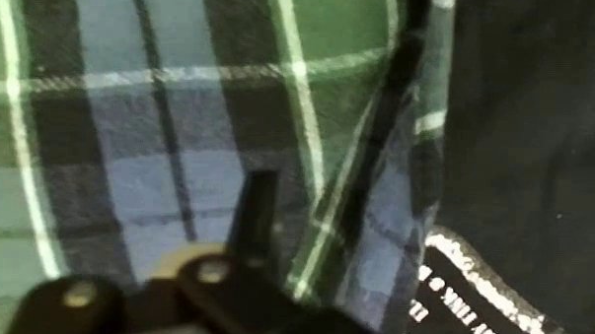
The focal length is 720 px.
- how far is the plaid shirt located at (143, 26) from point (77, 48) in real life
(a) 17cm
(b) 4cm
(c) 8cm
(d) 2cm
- (d)
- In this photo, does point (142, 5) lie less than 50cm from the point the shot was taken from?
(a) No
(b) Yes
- (b)
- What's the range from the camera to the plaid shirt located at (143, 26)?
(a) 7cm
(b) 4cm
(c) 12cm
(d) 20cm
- (d)
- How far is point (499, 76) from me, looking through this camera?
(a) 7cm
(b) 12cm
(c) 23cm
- (c)
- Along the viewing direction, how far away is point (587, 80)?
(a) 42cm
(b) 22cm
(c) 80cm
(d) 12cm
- (b)
